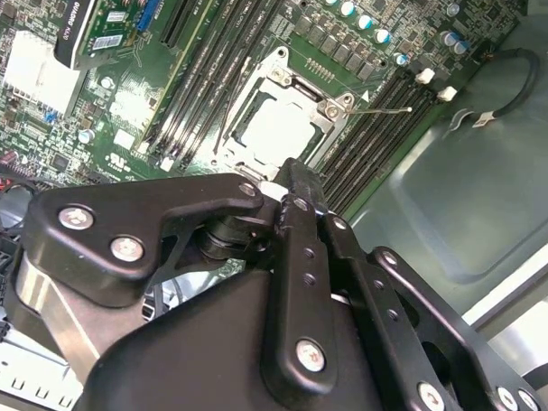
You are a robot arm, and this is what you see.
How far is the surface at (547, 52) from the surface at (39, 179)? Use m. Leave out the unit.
0.359

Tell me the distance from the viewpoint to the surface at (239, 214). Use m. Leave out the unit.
0.110

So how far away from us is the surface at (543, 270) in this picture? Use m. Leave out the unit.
0.137

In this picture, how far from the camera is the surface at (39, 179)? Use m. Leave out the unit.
0.286

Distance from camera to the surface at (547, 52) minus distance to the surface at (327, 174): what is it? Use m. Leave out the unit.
-0.087

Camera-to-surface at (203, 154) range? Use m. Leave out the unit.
0.276

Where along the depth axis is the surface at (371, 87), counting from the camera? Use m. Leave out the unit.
0.252

